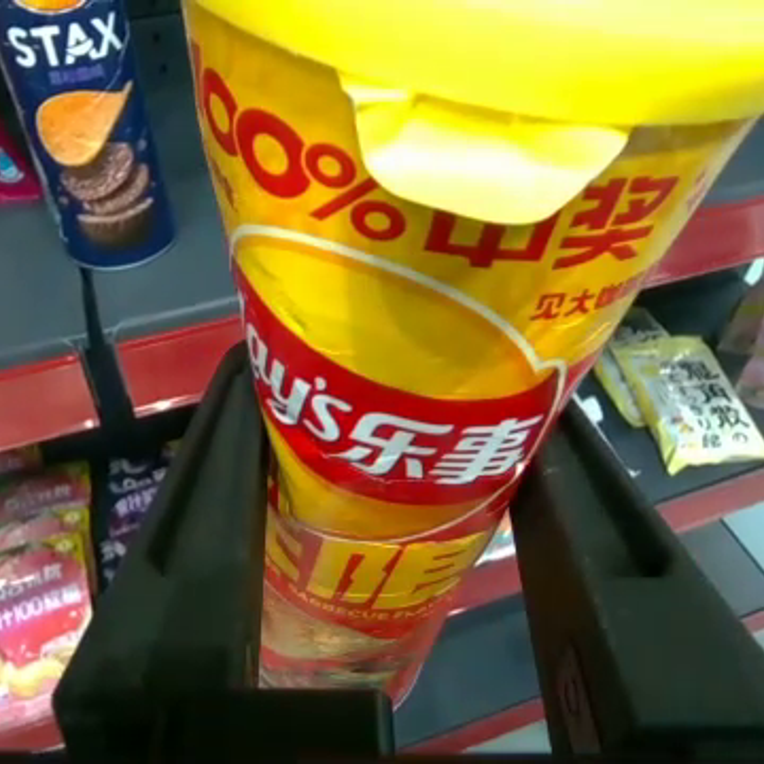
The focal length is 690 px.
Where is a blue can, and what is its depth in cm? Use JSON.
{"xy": [60, 39], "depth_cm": 30.4}
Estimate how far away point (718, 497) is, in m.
0.787
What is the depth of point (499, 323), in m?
0.066
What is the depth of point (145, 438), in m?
0.810
